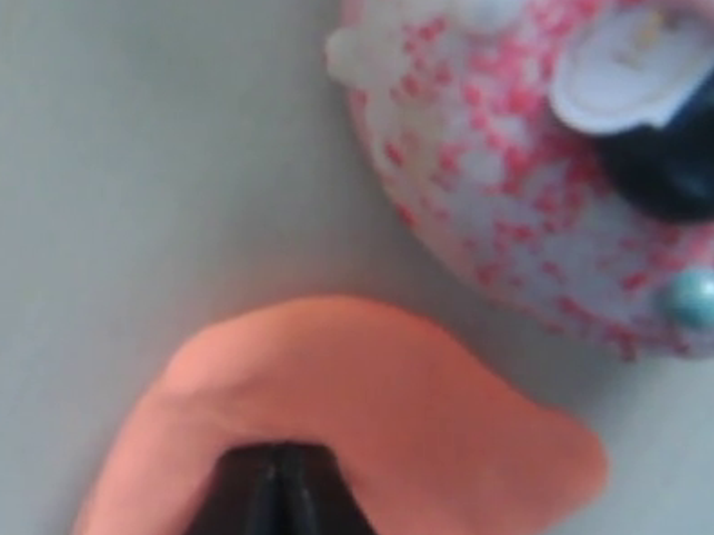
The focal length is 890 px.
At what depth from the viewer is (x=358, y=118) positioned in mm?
98

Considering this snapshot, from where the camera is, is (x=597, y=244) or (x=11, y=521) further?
(x=11, y=521)

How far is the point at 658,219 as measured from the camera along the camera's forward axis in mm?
79

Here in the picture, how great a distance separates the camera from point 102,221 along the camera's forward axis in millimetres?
112

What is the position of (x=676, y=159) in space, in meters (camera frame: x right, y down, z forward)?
(0.025, -0.008, 0.073)

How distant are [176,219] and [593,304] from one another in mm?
53

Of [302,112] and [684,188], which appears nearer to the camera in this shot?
[684,188]

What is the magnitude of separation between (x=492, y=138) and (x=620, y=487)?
0.079 meters

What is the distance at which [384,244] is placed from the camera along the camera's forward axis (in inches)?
4.73

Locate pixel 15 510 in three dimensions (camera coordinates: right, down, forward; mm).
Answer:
(-48, 34, 121)

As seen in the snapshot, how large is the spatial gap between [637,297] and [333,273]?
0.044m

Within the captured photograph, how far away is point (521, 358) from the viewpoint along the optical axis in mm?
129

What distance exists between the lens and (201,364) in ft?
0.364

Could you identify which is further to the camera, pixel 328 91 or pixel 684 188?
pixel 328 91

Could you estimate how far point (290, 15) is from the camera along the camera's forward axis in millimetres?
109

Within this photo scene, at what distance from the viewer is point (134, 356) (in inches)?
4.63

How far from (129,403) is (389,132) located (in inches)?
2.23

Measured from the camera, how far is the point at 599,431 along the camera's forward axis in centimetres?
13.6

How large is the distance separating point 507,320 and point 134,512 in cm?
5.7

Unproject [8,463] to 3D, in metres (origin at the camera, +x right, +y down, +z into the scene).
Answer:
(-0.048, 0.027, 0.119)

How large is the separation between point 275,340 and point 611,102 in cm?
5.4
